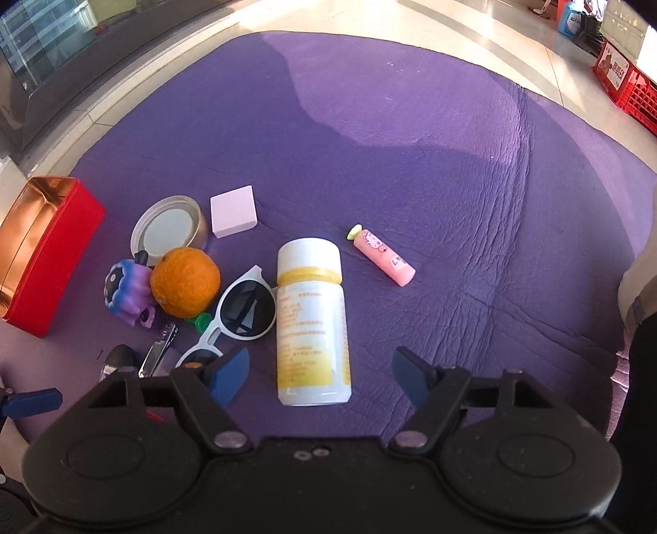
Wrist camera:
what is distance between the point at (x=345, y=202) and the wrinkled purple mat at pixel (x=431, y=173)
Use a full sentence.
In the real scene, the point at (x=345, y=202) and the wrinkled purple mat at pixel (x=431, y=173) are separated by 9.5 centimetres, point to point.
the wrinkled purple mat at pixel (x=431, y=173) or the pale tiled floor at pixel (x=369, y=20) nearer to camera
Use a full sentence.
Between the wrinkled purple mat at pixel (x=431, y=173) and the pale tiled floor at pixel (x=369, y=20), the lens is nearest to the wrinkled purple mat.
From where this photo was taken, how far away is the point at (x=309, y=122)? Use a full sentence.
The camera sees the point at (x=309, y=122) at a depth of 32.4 centimetres.
